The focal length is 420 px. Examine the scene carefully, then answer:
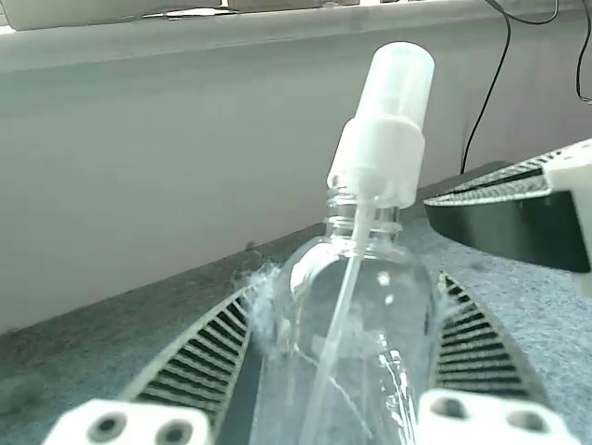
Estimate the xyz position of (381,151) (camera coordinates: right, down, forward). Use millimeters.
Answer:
(21, -17, 104)

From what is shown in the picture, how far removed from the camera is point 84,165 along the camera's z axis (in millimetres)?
416

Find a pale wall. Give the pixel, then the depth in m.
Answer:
(167, 158), 0.454 m

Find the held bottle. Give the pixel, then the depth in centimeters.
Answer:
[344,318], 10.2 centimeters

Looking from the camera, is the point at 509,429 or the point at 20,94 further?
the point at 20,94

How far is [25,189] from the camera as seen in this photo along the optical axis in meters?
0.40

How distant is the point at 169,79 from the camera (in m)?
0.43

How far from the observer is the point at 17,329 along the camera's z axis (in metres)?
0.42

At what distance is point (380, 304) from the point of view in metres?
0.10

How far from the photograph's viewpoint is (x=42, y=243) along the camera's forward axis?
1.370 ft

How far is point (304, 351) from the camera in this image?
102 mm

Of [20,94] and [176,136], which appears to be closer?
[20,94]

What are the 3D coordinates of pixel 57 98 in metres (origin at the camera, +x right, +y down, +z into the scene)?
(-0.219, -0.114, 0.389)

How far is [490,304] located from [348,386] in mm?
311

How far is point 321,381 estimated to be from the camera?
10.1cm

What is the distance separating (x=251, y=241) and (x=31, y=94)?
0.904ft

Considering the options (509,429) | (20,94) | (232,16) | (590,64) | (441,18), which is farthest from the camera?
(590,64)

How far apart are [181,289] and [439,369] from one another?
400 mm

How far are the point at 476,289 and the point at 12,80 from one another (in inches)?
17.88
